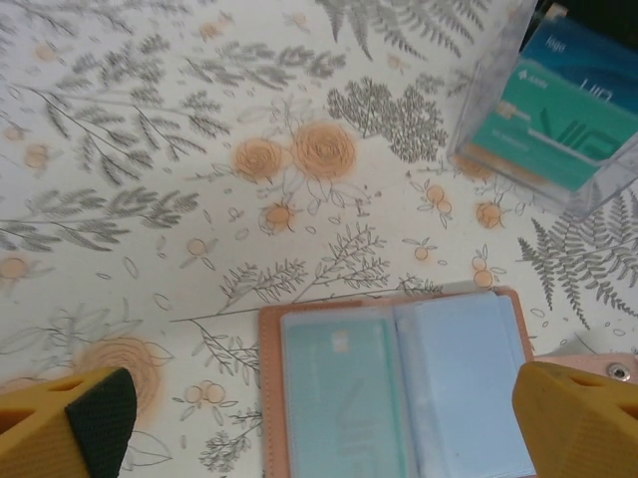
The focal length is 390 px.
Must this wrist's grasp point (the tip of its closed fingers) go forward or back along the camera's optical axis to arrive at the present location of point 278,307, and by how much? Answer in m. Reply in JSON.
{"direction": "forward", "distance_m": 0.119}

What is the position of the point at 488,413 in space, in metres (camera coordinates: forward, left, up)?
(0.214, -0.096, -0.096)

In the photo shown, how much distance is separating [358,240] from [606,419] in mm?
175

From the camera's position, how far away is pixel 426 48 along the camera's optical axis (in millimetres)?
289

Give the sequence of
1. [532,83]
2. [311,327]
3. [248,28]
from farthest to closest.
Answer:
[248,28] > [532,83] > [311,327]

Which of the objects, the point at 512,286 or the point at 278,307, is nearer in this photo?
the point at 278,307

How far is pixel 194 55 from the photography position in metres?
0.25

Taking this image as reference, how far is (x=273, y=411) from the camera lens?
196mm

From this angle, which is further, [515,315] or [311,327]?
[515,315]

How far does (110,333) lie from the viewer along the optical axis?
19.6 cm

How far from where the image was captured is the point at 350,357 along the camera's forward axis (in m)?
0.20

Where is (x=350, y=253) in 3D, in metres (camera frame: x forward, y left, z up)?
(0.232, -0.021, -0.008)

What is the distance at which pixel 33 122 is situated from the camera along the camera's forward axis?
0.22 meters

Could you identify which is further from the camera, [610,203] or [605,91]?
[610,203]

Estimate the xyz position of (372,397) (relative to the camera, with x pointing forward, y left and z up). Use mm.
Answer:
(205, -30, -83)

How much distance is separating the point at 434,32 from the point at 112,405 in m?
0.32

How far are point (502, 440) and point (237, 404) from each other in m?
0.14

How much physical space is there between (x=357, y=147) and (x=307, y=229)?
6.6 centimetres

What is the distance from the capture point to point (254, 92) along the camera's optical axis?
9.87 inches

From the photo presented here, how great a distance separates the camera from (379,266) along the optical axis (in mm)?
234

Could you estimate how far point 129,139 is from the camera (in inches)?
8.89

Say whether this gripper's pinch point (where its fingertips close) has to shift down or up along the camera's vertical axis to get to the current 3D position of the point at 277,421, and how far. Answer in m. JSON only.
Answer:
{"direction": "down", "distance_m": 0.056}

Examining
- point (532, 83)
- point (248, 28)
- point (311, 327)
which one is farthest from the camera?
point (248, 28)

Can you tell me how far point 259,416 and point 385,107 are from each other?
207 millimetres

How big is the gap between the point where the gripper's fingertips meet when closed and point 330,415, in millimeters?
120

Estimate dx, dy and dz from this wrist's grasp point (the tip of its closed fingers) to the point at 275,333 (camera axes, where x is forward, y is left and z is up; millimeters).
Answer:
(111, 22, -14)
